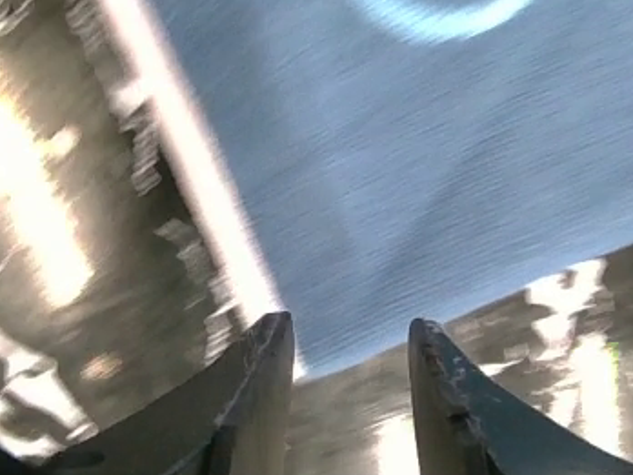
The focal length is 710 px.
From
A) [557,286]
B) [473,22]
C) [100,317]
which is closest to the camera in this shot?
[473,22]

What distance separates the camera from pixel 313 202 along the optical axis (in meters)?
0.19

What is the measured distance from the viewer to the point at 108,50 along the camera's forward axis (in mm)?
172

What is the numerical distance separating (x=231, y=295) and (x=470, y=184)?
0.241ft

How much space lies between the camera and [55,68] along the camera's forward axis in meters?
0.17

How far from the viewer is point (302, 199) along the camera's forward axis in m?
0.19

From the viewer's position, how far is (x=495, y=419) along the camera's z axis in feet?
0.30

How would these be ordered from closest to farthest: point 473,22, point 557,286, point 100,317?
point 473,22 → point 100,317 → point 557,286

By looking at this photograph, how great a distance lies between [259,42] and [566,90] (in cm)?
8.0

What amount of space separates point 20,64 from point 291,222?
76 mm

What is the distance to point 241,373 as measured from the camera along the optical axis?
109 mm

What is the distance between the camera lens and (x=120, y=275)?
0.19m

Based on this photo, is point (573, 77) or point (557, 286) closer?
point (573, 77)

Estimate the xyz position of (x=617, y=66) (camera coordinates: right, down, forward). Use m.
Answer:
(0.079, -0.045, 0.181)

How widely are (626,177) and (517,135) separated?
0.130ft

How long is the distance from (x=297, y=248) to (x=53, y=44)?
0.257 ft

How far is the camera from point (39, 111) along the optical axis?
174mm

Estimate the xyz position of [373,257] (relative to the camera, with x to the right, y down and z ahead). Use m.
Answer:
(0.016, 0.006, 0.201)

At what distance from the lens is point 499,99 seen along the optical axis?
0.18 meters

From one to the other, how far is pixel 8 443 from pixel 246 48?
0.426ft

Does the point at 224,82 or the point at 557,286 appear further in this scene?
the point at 557,286

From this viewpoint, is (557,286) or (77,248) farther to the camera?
(557,286)

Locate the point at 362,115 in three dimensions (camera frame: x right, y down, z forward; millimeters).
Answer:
(12, -31, 180)
